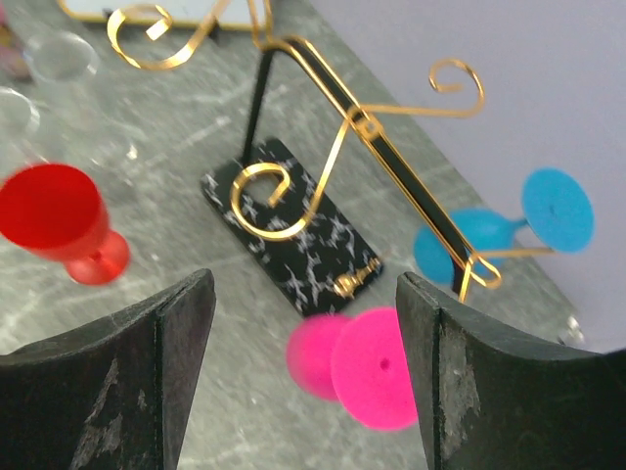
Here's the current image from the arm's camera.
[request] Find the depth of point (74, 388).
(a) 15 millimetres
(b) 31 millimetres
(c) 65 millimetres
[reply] c
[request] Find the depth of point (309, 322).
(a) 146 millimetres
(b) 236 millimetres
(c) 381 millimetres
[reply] c
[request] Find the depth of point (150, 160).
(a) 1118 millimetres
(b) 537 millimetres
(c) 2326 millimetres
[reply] b
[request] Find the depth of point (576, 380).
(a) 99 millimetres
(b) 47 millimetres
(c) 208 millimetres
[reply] b
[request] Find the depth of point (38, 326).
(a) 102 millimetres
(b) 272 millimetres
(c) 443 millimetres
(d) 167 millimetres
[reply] c
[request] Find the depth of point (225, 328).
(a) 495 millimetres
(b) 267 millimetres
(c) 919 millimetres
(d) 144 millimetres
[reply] a
